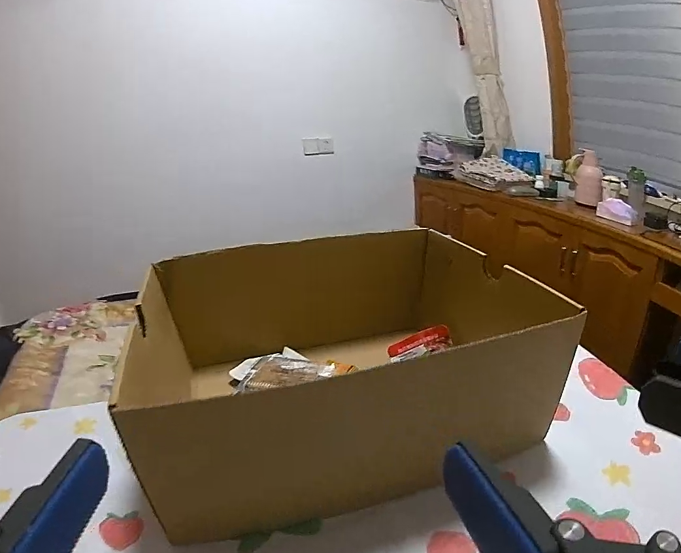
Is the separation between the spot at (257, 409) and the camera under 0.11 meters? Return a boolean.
False
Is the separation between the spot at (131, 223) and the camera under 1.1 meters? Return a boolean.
False
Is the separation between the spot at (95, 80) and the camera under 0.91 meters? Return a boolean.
False
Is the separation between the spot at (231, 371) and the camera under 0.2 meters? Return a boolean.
False
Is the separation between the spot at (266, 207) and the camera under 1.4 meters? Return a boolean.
False
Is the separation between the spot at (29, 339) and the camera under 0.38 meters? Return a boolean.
False
